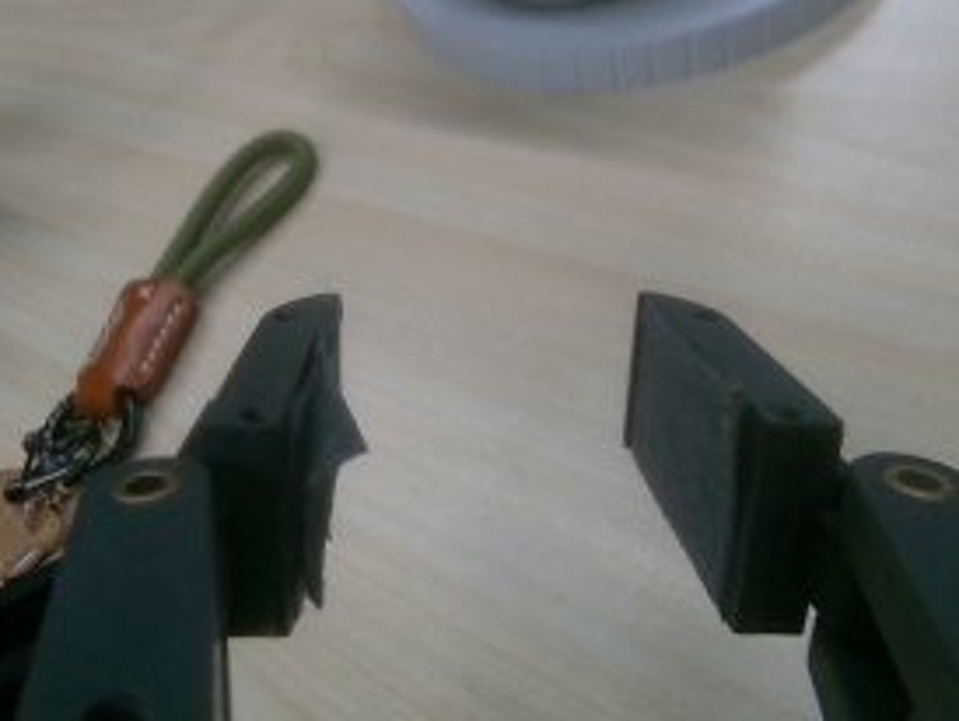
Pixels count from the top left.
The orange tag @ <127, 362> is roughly 0.8 inches across.
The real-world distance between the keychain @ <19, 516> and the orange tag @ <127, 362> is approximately 1.8 inches.
